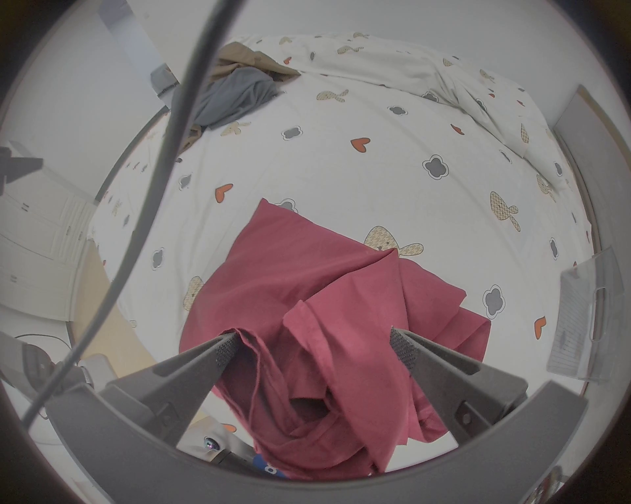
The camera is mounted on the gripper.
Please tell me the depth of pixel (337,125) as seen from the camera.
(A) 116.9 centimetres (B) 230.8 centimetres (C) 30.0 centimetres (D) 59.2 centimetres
C
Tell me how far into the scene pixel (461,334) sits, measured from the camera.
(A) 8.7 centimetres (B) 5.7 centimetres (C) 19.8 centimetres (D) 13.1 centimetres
D
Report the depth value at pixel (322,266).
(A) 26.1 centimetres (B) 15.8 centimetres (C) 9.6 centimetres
B
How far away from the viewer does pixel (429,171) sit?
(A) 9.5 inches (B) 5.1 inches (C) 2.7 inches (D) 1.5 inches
A
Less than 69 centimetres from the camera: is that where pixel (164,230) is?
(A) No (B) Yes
B
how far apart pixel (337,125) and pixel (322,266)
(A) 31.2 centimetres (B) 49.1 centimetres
A
